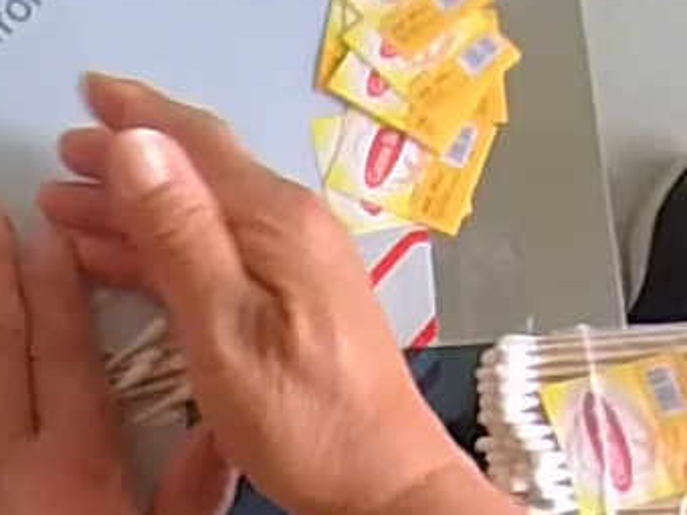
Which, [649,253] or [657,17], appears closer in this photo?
[649,253]

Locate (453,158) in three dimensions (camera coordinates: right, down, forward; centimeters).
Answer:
(3.5, -3.1, 38.8)

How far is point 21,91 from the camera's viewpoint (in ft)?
1.262

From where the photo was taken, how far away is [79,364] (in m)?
0.341

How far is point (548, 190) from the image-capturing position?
0.387 m

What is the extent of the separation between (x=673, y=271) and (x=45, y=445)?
0.574m

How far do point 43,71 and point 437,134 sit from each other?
0.417 feet

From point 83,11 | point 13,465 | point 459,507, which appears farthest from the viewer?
point 83,11

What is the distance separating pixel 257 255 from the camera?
11.57 inches

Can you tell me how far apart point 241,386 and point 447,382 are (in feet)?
0.324

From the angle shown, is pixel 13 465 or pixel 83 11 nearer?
pixel 13 465

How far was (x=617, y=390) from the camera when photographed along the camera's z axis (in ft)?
1.165

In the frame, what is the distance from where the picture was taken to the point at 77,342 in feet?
1.130

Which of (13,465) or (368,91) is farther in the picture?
(368,91)

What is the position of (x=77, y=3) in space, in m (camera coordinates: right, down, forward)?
(-0.086, -0.083, 0.395)

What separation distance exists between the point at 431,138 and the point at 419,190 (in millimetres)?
18

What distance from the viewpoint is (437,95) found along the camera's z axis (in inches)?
15.41

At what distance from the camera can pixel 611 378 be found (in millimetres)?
356

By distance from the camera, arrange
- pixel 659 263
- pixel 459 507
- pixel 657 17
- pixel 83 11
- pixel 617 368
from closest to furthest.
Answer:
pixel 459 507 → pixel 617 368 → pixel 83 11 → pixel 659 263 → pixel 657 17

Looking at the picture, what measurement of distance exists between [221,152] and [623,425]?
0.139 metres

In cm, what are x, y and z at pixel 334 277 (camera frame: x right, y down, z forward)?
(-0.2, 0.5, 29.6)

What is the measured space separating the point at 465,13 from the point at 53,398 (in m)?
0.181

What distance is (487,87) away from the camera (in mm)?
394
